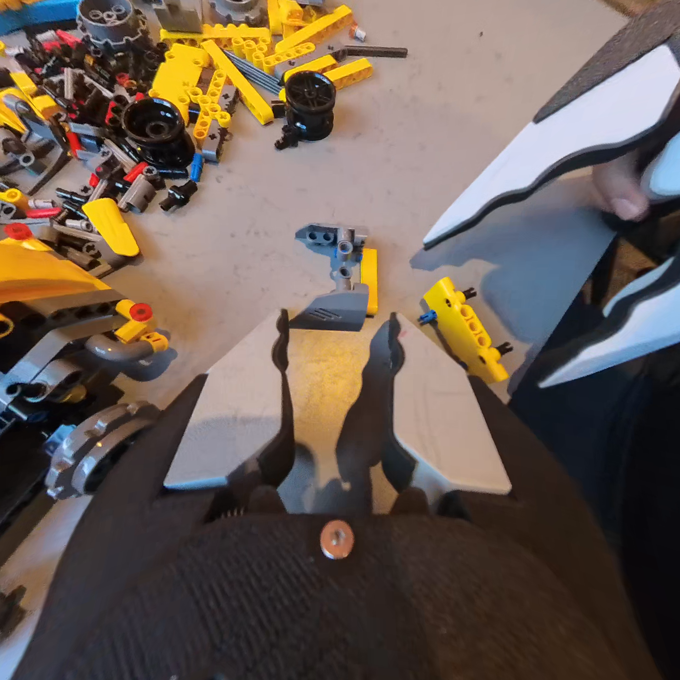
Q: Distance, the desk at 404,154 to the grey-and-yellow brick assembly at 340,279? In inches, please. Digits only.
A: 4.2
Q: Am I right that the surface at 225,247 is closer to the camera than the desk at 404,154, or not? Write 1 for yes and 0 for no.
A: 1
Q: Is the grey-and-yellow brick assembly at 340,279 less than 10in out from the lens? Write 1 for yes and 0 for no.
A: 1
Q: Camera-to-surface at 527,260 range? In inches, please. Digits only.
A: 7.1
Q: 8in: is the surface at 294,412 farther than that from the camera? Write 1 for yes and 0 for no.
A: 0
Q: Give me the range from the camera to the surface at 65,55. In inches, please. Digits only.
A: 6.9
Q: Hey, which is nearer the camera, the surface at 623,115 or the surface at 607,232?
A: surface at 623,115
